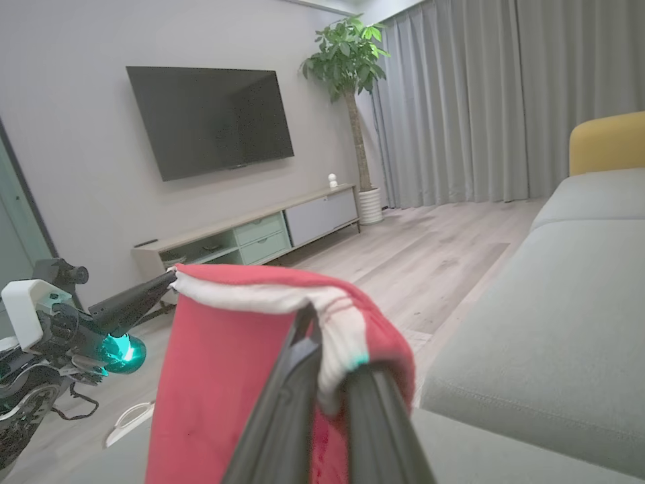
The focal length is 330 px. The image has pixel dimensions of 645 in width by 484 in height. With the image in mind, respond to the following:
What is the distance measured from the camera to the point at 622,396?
1.533 feet

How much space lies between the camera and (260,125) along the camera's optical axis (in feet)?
9.122

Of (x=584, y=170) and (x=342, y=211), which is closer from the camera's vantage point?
(x=584, y=170)

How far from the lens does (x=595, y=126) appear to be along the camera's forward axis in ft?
7.071

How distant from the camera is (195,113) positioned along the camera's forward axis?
239.2 cm

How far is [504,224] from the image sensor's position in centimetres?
261.7

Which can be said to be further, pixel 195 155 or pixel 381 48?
pixel 381 48

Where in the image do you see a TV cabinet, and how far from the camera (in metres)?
(247, 231), 2.427 metres

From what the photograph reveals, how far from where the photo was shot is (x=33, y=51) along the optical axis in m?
1.826

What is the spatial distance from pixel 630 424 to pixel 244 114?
2.771 metres

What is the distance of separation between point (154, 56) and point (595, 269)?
2.665m

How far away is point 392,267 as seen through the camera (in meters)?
2.229

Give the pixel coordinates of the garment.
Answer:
(213, 376)

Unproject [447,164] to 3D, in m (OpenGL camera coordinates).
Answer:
(1.369, 0.844, -3.651)

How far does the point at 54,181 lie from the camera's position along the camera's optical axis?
190.1cm

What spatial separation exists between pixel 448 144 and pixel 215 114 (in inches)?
93.91

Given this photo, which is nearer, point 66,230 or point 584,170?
point 66,230

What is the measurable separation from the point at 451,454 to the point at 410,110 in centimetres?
379.7

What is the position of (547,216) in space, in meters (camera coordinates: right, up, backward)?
(1.009, 0.116, -1.458)
